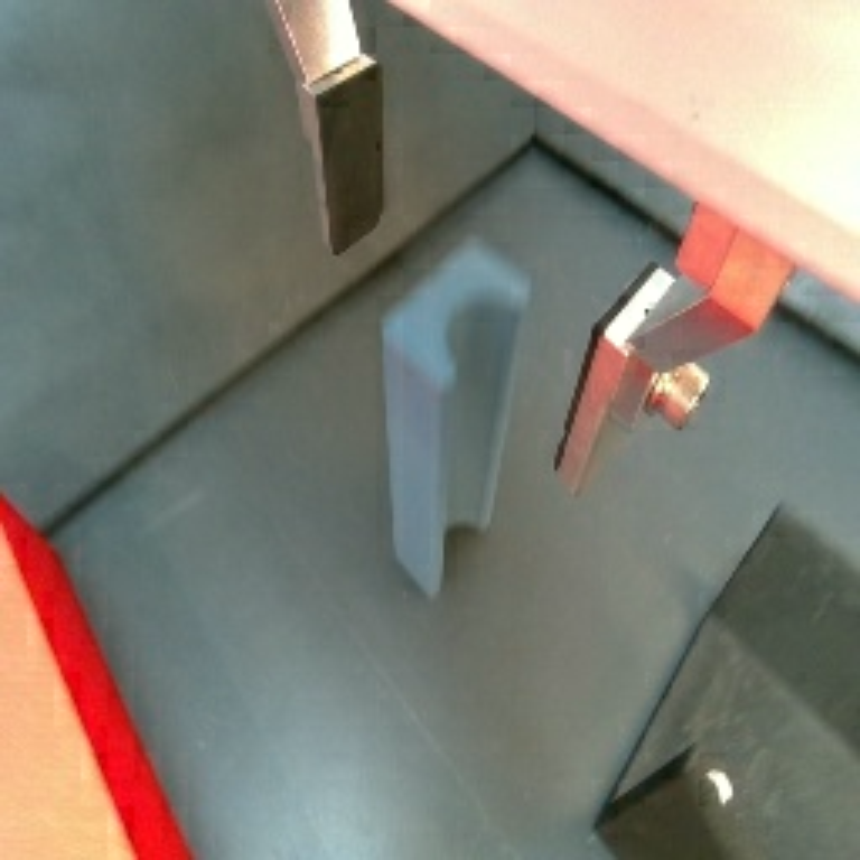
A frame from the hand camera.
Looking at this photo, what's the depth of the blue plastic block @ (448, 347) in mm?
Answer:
140 mm
